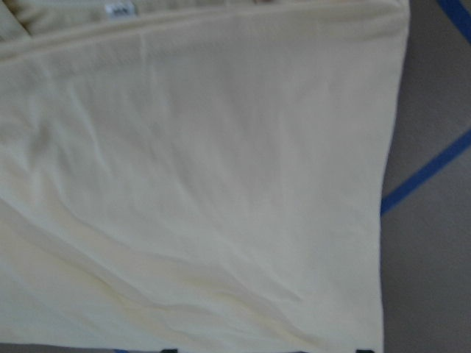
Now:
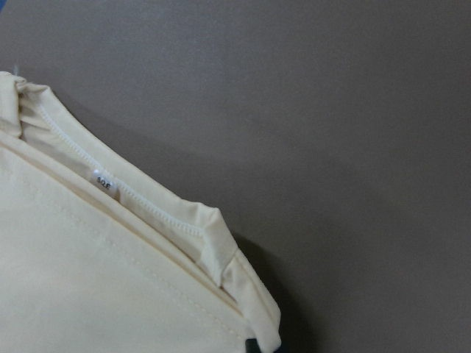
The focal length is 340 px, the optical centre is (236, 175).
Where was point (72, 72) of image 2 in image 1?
out of view
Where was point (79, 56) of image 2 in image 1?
out of view
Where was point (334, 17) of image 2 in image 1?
out of view
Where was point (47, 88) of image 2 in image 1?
out of view
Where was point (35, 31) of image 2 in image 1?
out of view
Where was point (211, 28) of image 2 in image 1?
out of view
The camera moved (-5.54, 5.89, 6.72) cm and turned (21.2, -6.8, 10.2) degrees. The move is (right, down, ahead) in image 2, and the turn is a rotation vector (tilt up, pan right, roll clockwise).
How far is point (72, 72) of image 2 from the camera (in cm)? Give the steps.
In image 1: out of view, so can't triangulate
Depth ≈ 22.4 cm
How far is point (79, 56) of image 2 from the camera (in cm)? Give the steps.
In image 1: out of view, so can't triangulate
Depth ≈ 22.3 cm
